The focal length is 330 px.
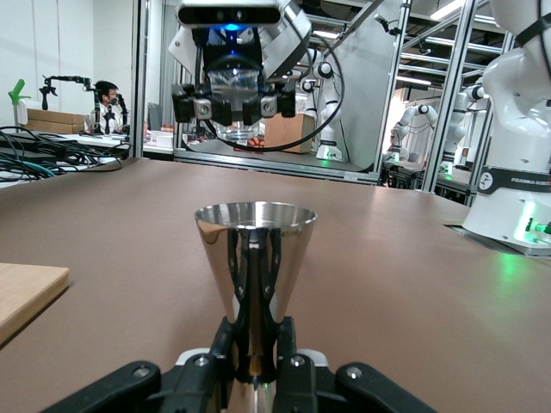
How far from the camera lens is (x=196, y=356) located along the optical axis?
4.72 inches

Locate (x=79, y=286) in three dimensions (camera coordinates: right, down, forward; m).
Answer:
(-0.189, 0.073, 0.315)

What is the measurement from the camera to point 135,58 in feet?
3.793

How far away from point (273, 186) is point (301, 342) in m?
0.793

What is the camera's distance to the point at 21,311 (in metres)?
0.246

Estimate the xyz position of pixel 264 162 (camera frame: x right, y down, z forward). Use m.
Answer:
(-0.076, -0.263, 1.840)

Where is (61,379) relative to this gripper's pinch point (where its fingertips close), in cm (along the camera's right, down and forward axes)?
(-12.5, 4.4, 4.2)

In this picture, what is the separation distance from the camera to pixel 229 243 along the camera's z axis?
0.108 metres

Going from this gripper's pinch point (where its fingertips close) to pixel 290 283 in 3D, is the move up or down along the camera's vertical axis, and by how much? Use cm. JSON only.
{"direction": "up", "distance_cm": 3.6}

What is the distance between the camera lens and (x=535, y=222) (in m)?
0.645

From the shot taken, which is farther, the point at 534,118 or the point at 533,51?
the point at 534,118

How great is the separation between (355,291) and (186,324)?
196mm

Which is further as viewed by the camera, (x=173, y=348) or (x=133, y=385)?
(x=173, y=348)

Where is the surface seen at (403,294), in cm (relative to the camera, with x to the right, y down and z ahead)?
(14.6, 9.9, 38.9)

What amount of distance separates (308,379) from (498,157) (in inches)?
28.18

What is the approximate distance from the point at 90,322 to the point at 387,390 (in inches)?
9.78

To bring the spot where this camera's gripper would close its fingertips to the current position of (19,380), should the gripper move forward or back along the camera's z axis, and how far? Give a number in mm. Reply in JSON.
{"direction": "forward", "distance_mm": 37}

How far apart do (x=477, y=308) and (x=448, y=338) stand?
0.098m

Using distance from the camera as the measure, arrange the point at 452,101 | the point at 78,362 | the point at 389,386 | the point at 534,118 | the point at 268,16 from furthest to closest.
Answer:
1. the point at 452,101
2. the point at 534,118
3. the point at 268,16
4. the point at 78,362
5. the point at 389,386

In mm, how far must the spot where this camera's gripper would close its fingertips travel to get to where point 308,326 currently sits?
148

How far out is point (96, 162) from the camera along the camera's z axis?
1070mm

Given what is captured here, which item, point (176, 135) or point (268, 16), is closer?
point (268, 16)

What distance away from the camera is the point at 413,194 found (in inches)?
50.61

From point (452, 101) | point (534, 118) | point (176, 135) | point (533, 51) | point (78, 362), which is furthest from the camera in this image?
point (176, 135)

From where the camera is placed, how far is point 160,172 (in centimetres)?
103.1

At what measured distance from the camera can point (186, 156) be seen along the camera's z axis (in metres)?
1.788

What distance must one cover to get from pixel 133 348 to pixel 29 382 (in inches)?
2.39
